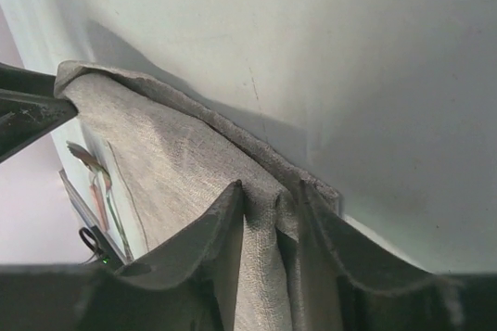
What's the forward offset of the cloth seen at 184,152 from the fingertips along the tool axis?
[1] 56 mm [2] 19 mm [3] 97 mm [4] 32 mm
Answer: [4] 32 mm
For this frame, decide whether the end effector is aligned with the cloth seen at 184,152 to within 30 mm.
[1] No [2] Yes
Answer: [1] No
